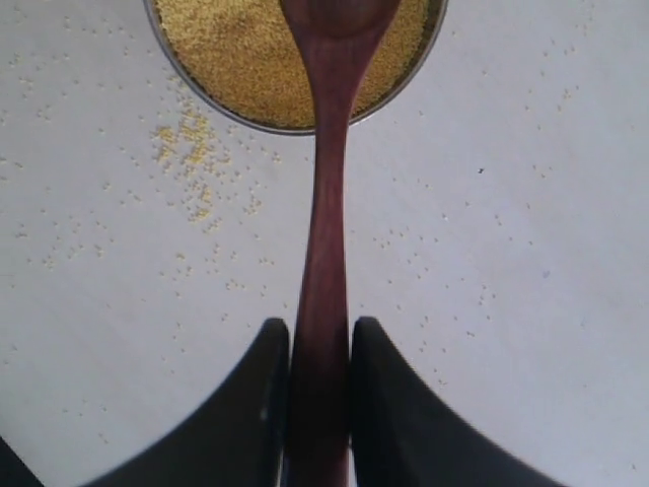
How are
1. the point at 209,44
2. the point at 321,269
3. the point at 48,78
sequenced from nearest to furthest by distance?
the point at 321,269 → the point at 209,44 → the point at 48,78

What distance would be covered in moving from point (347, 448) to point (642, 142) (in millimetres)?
290

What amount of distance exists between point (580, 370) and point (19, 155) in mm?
372

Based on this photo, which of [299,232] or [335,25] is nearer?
[335,25]

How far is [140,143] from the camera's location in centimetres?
30.3

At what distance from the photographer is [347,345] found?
107 millimetres

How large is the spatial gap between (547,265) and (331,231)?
0.798ft

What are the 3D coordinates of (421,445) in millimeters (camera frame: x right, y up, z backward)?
(14, -31, -69)

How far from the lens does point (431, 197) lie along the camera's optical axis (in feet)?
1.01

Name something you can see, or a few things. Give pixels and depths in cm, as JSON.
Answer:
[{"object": "metal bowl", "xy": [194, 85], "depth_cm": 23.6}]

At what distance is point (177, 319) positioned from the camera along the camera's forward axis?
31.9cm

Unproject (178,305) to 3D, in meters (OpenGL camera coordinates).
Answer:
(-0.091, -0.053, -0.317)

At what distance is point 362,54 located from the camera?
13.2cm

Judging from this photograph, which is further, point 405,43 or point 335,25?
point 405,43

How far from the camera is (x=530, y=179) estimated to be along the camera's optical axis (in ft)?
1.00

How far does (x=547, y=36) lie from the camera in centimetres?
29.4

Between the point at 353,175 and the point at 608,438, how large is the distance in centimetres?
23.9

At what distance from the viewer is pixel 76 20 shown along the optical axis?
0.29m
